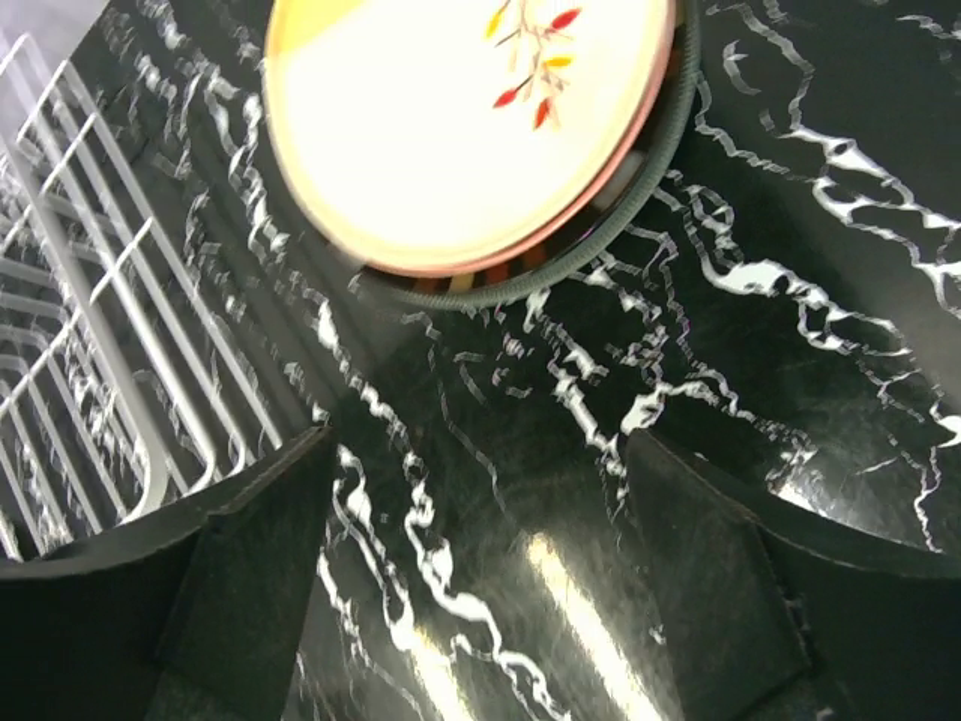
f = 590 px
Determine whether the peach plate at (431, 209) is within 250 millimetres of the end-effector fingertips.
Yes
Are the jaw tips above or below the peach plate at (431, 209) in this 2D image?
Below
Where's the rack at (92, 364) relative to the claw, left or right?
left
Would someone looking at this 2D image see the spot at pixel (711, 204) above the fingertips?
Yes
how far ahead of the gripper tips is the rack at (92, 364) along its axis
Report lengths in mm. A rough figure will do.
216
